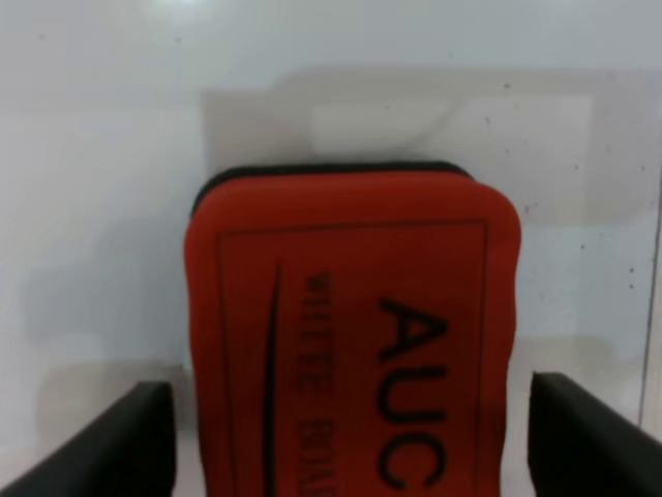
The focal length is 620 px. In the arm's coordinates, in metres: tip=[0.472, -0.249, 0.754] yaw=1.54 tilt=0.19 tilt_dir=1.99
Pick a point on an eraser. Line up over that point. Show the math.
Eraser: pixel (352, 331)
Spot straight below the gripper: (353, 413)
Offset right in the image ≈ 0.000 m
Offset up in the image ≈ 0.016 m
Image right, in the arm's axes = (cos(yaw), sin(yaw)) = (cos(1.54), sin(1.54)) = (0.031, 1.000)
Image up, in the arm's axes = (-sin(yaw), cos(yaw)) = (-1.000, 0.031)
Move = offset right · image right + offset up · image up = 0.000 · (0.031, 1.000) + 0.016 · (-1.000, 0.031) = (-0.016, 0.000) m
New position = tip + move = (0.472, -0.249) + (-0.016, 0.000) = (0.456, -0.249) m
Length of the move = √((-0.016)² + 0.000²) = 0.016 m
Lined up before moving (within 0.02 m)? 0.016 < 0.02, so yes
